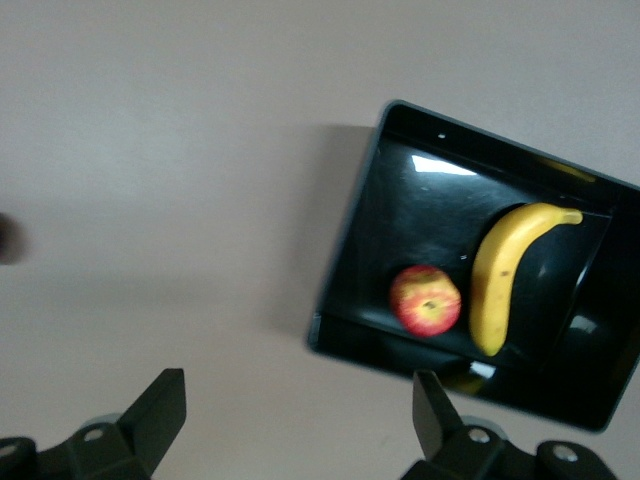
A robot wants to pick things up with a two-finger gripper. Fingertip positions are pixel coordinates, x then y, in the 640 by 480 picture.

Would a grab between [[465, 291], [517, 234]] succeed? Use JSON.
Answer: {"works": false, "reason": "finger_hits_object"}

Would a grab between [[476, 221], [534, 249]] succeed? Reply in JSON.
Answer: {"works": true}

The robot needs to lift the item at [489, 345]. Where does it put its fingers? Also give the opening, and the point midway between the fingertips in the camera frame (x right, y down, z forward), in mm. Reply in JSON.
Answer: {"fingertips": [[462, 241], [518, 283]], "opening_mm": 87, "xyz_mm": [194, 22, 446]}

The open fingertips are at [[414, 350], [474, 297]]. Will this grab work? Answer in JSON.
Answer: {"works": false, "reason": "slips"}

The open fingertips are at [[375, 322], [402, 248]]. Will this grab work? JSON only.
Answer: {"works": false, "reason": "slips"}

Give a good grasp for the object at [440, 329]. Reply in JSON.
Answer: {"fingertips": [[390, 324], [453, 271]]}

